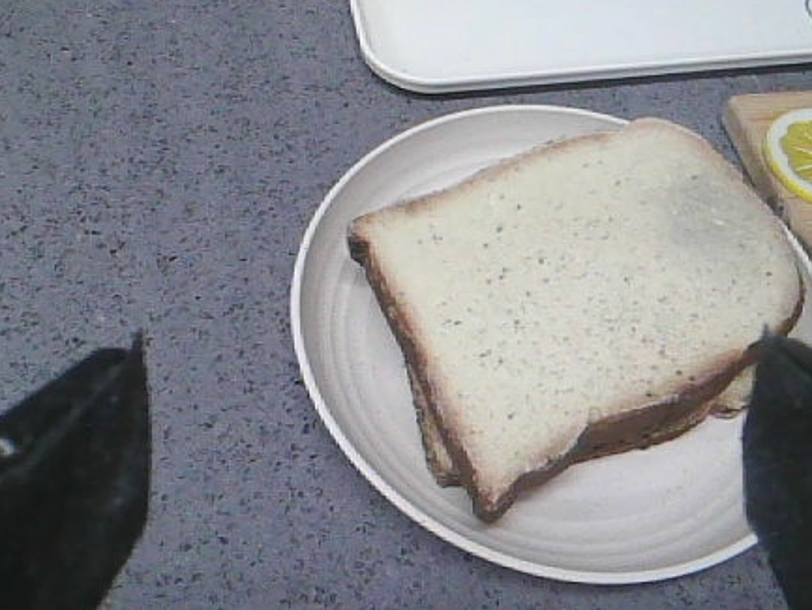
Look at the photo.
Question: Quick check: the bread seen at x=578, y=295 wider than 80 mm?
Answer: yes

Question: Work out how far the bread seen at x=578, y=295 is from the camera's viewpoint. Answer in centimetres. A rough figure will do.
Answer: approximately 31 cm

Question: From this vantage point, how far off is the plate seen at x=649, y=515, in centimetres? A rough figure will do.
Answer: approximately 31 cm

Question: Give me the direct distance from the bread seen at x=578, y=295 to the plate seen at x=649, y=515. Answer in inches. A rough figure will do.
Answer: approximately 3 in

